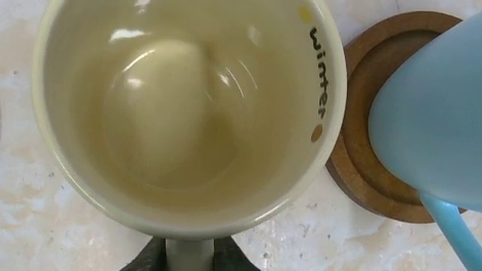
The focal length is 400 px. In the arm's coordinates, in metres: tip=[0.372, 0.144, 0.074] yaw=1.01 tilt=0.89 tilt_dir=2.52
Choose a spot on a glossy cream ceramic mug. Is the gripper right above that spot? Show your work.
Glossy cream ceramic mug: at (190, 76)
Where the gripper would land: (193, 238)
Offset right in the picture ≈ -0.002 m
Offset up in the picture ≈ 0.058 m
Picture right, in the arm's axes = (cos(yaw), sin(yaw)) = (cos(1.01), sin(1.01)) = (0.532, 0.847)
Picture up, in the arm's axes = (-sin(yaw), cos(yaw)) = (-0.847, 0.532)
Move = offset right × picture right + offset up × picture up = -0.002 × (0.532, 0.847) + 0.058 × (-0.847, 0.532) = (-0.050, 0.029) m
New position = tip + move = (0.372, 0.144) + (-0.050, 0.029) = (0.322, 0.173) m
Length of the move = √((-0.050)² + 0.029²) = 0.058 m
Lined up (within 0.02 m)? 0.058 ≥ 0.02, so no
